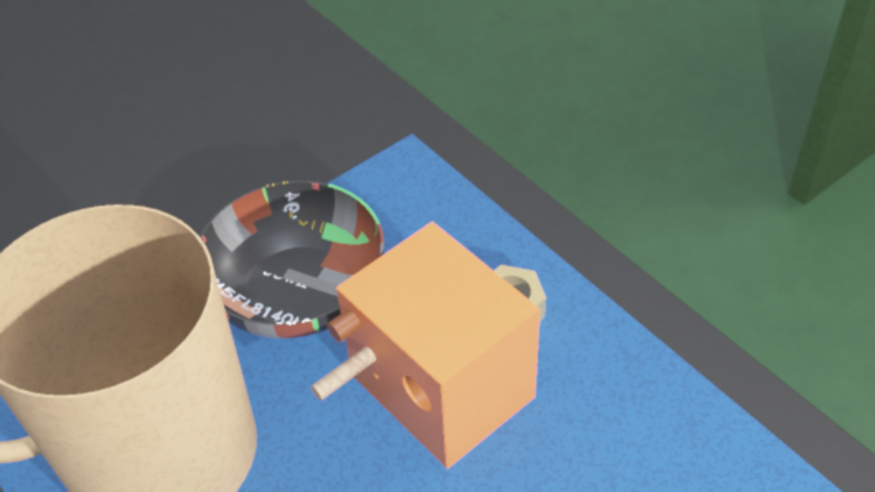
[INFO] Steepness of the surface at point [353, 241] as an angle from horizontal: 42 deg
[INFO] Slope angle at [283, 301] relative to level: 0 deg
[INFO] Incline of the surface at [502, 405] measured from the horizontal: 90 deg
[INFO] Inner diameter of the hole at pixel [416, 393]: 2cm
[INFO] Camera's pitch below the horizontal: 49 deg
